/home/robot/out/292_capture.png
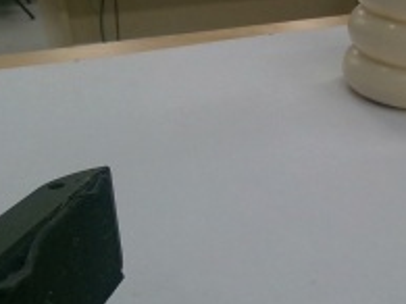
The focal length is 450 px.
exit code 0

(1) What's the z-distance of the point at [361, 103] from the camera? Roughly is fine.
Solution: 0.35 meters
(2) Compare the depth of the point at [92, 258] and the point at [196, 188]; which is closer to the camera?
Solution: the point at [92, 258]
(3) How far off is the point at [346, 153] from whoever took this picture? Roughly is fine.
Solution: 0.28 meters
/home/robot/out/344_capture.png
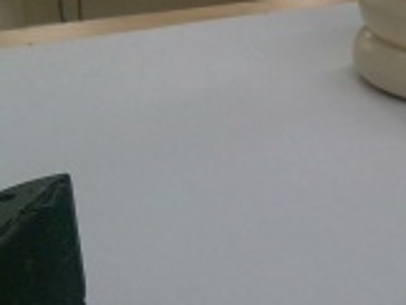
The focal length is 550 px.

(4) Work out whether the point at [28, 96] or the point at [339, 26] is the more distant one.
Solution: the point at [339, 26]
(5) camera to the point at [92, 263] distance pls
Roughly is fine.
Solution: 0.22 meters
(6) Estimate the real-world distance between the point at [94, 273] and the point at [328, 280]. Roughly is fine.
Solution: 0.09 meters
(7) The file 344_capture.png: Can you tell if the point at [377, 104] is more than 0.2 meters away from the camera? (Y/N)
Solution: Y
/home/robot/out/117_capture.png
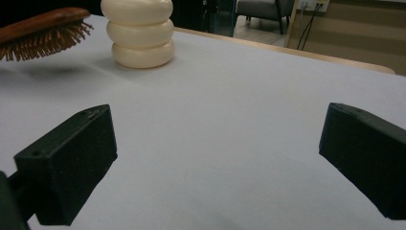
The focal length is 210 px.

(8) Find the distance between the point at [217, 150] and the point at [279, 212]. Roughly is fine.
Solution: 0.07 meters
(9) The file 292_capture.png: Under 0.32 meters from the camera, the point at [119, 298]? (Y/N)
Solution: Y
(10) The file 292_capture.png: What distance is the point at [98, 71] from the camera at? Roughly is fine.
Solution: 0.41 meters
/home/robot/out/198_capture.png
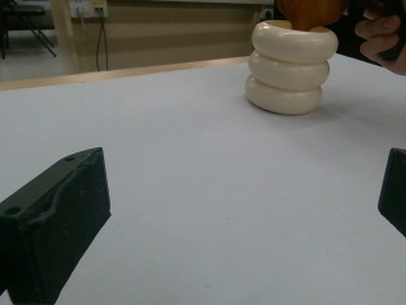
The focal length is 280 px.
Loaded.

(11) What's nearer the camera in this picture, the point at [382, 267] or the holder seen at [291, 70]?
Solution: the point at [382, 267]
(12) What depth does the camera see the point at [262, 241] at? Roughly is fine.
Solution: 0.18 meters
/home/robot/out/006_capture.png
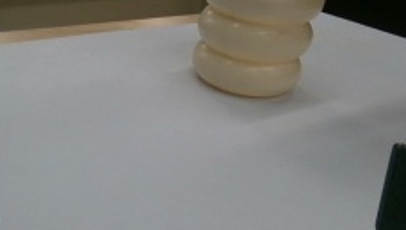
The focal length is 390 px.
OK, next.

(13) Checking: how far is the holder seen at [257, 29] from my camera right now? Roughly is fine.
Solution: 0.34 meters
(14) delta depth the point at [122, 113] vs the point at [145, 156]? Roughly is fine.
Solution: 0.05 meters
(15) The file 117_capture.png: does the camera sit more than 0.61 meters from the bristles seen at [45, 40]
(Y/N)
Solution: N
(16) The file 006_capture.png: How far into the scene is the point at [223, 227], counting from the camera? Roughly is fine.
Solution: 0.21 meters
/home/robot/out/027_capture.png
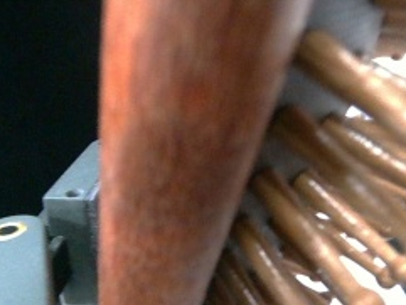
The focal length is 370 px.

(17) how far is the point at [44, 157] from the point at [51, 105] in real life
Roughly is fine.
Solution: 0.16 meters
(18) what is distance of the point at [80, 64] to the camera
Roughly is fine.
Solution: 1.14 meters
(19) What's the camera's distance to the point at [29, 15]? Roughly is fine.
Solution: 1.04 meters
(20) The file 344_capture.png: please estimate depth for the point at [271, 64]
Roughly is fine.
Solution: 0.40 meters
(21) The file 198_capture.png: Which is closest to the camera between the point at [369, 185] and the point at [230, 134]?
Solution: the point at [369, 185]
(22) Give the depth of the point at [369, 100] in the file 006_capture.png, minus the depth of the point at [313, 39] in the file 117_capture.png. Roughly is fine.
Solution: -0.95 meters
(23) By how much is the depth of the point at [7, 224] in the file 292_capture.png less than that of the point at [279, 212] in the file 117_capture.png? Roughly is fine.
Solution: 0.07 meters
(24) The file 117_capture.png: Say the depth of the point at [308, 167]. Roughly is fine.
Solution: 0.17 meters
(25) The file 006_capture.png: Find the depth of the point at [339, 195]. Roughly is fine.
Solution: 0.26 meters
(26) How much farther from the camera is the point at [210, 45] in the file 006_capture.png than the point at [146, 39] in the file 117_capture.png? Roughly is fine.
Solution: 0.06 meters
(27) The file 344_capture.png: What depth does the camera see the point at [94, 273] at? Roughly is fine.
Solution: 0.22 meters
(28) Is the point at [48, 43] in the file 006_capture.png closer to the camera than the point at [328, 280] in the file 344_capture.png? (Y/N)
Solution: N
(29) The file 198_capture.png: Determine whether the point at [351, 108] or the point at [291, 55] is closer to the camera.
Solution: the point at [291, 55]
